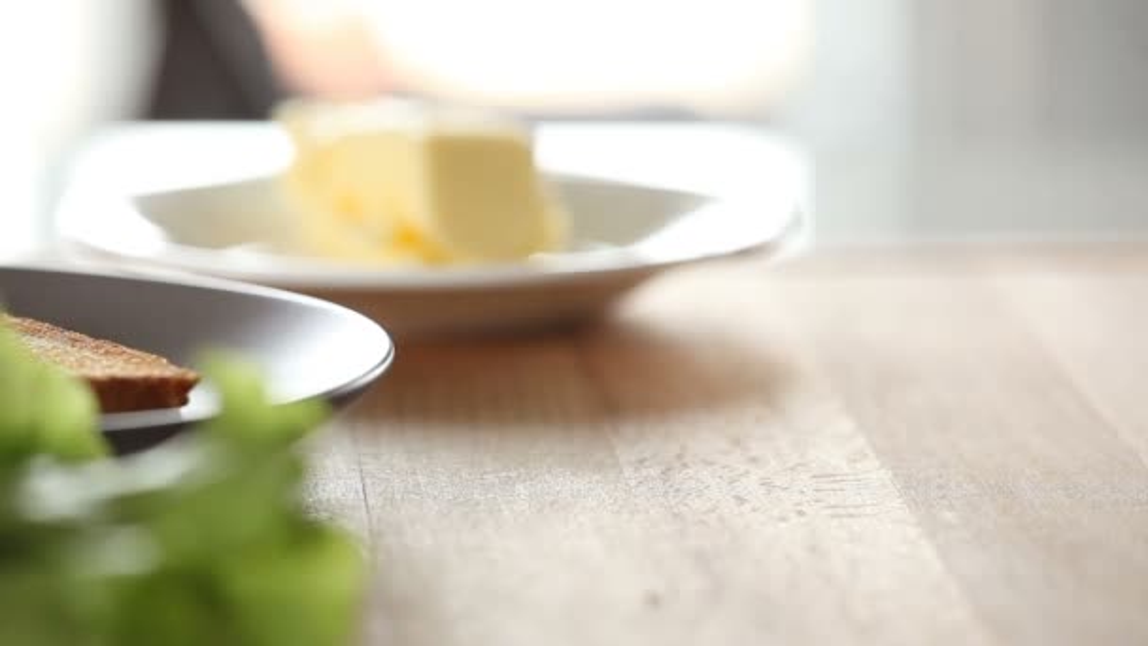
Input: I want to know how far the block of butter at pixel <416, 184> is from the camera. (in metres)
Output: Its depth is about 0.813 metres.
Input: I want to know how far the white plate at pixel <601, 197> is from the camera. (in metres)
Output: Its depth is about 0.854 metres.
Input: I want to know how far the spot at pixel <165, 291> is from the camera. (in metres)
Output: Its depth is about 0.679 metres.
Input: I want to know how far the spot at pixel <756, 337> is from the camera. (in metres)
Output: Its depth is about 0.803 metres.
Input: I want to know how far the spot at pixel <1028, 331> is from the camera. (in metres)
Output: Its depth is about 0.809 metres.
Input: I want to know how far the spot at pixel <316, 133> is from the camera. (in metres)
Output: Its depth is about 0.837 metres.
